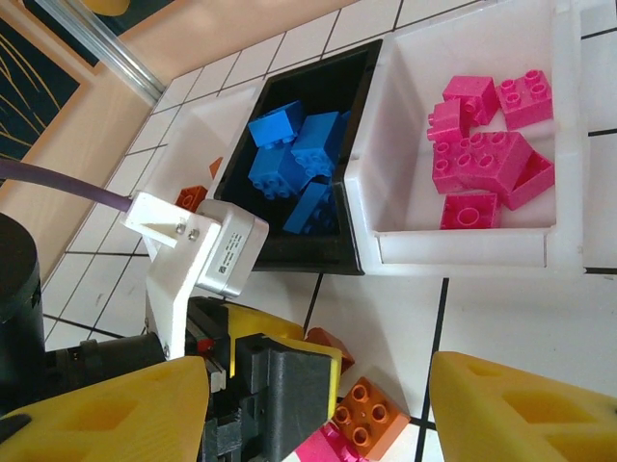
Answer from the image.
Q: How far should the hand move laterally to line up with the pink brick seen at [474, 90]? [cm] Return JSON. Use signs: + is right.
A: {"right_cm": 11.9}
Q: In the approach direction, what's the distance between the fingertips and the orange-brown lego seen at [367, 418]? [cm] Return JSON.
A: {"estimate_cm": 7.8}
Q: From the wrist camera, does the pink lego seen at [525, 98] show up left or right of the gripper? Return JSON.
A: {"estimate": "right"}
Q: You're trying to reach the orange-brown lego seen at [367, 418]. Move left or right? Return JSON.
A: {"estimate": "right"}
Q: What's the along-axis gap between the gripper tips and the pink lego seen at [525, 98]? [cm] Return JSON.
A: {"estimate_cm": 21.3}
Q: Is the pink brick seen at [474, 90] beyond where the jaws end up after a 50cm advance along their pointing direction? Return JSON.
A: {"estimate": false}
